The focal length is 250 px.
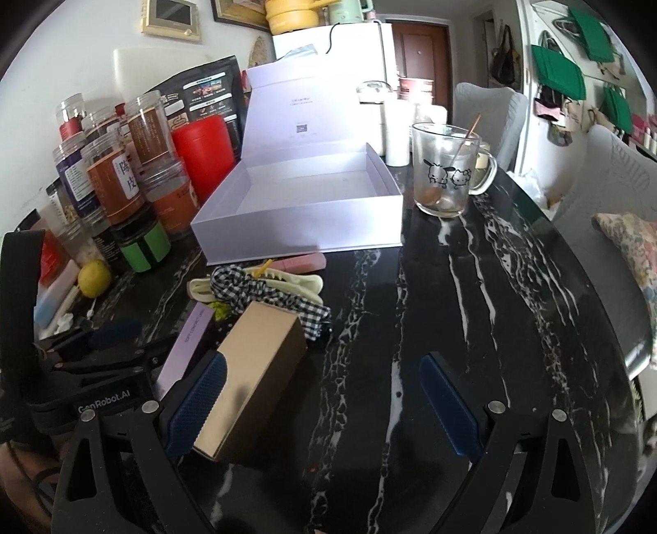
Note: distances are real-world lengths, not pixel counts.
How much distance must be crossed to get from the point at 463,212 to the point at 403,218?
0.090m

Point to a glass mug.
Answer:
(447,164)

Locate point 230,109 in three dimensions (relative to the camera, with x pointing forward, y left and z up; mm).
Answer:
(381, 176, 328)

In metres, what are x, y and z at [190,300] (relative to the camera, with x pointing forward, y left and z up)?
(0.226, 0.131, -0.020)

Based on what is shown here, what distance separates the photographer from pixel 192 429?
0.071m

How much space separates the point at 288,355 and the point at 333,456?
0.228 feet

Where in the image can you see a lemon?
(95, 277)

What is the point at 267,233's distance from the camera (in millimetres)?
246

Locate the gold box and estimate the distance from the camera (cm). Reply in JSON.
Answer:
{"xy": [250, 382], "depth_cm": 12.2}

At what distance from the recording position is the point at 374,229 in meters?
0.243

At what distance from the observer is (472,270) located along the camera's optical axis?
0.217 m

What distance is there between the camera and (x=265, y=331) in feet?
0.473

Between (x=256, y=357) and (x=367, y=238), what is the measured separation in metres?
0.168

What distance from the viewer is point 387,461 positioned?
4.65 inches

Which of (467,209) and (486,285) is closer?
(486,285)

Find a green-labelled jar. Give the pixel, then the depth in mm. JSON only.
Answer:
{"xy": [143, 242], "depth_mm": 261}

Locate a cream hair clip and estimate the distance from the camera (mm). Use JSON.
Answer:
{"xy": [287, 283], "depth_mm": 197}

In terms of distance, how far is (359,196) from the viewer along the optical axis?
33.7cm

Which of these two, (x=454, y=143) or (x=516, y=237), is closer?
(x=454, y=143)

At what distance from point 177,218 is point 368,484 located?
37.1 cm

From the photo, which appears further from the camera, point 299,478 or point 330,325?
point 330,325

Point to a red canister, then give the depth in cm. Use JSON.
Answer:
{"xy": [205, 151], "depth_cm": 32.1}

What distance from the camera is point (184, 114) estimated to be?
0.349 metres
